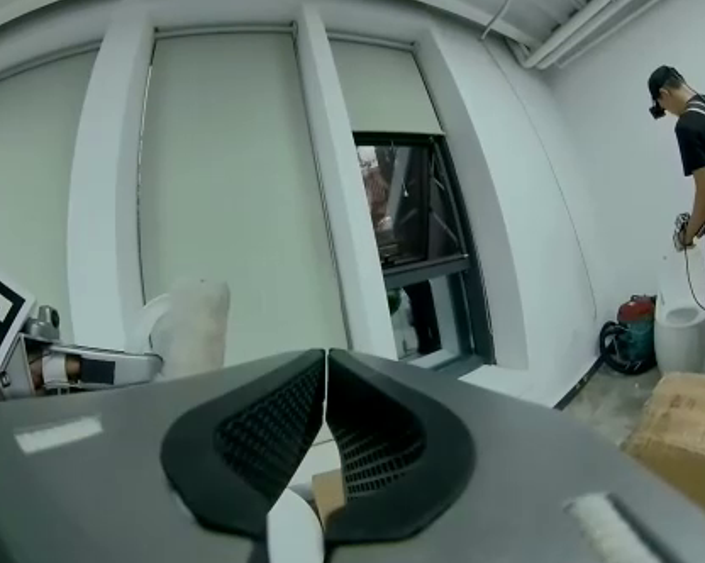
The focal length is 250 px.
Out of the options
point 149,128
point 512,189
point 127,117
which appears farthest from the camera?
point 512,189

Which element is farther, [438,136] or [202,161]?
[438,136]

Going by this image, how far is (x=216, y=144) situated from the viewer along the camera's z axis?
0.902 m

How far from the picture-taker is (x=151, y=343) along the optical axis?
211 millimetres

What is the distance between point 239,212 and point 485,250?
4.214 feet

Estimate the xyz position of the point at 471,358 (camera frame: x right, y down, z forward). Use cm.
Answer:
(74.4, 49.8, 155.1)

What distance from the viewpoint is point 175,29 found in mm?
767

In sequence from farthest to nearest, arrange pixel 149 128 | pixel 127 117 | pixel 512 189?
1. pixel 512 189
2. pixel 149 128
3. pixel 127 117

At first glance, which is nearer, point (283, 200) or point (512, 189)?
point (283, 200)

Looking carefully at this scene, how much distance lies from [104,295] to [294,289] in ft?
2.266

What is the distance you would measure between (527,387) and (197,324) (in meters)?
1.579

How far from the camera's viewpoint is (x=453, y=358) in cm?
162.8

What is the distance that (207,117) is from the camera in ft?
2.899

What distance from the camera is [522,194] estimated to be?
1.293 meters

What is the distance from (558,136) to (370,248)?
2034 millimetres

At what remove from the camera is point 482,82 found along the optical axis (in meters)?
1.273

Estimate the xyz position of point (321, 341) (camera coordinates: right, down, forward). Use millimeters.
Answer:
(-125, 248, 1046)

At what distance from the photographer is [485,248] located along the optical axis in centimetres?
136.0

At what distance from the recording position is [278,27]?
96.3 centimetres

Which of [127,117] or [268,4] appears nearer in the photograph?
[127,117]

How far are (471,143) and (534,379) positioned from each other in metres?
1.352

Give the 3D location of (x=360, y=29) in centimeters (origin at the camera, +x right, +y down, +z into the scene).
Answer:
(8.1, -154.8, 112.5)

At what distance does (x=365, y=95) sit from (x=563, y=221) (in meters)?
1.545
